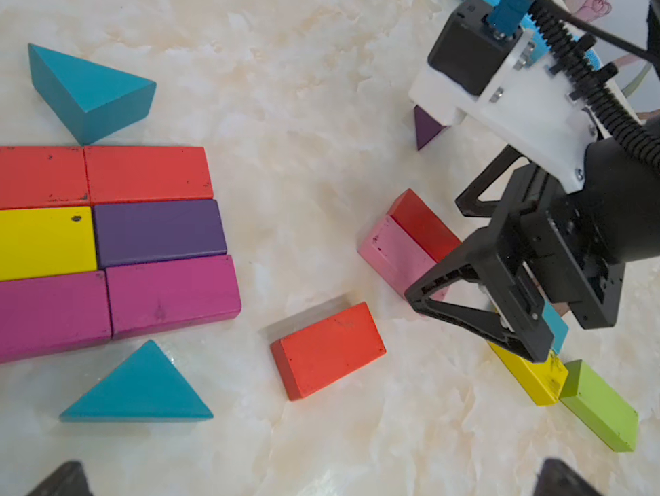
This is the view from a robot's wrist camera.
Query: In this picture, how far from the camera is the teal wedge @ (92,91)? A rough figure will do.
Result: Its depth is about 22 cm.
